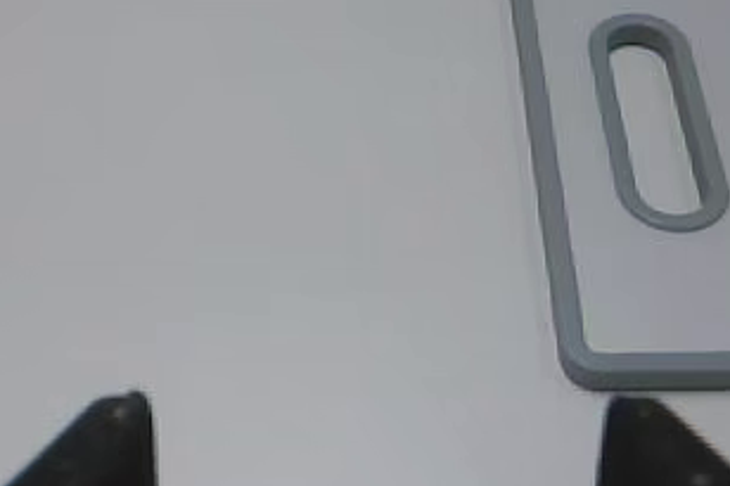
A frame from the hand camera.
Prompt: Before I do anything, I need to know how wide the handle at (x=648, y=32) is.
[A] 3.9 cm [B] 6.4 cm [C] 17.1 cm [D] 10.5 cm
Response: A

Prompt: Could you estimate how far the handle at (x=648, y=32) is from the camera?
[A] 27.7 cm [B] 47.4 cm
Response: B

